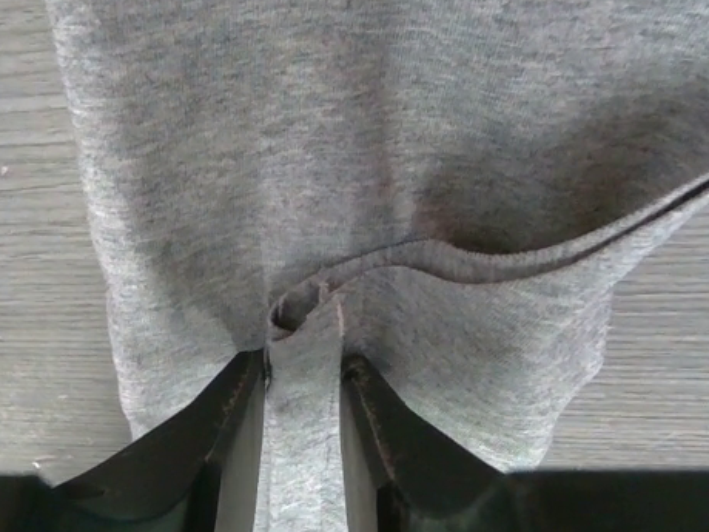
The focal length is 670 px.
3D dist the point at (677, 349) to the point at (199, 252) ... 4 inches.
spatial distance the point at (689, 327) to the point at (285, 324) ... 3 inches.
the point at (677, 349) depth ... 6 inches.
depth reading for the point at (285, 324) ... 6 inches.
